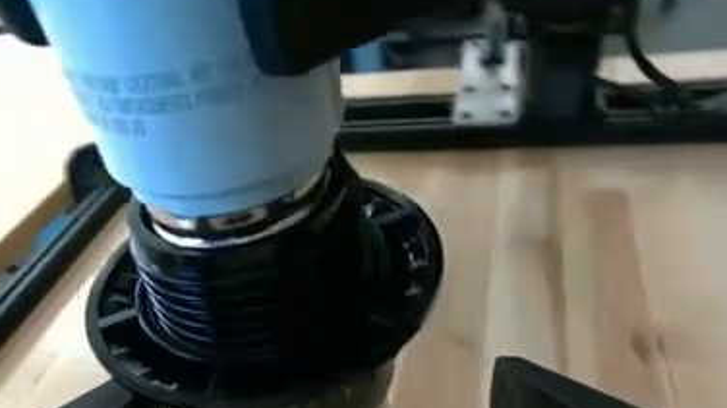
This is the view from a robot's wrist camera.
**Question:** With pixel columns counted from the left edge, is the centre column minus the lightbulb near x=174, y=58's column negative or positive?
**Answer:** Positive

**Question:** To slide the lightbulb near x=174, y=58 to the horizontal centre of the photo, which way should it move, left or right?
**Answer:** Right

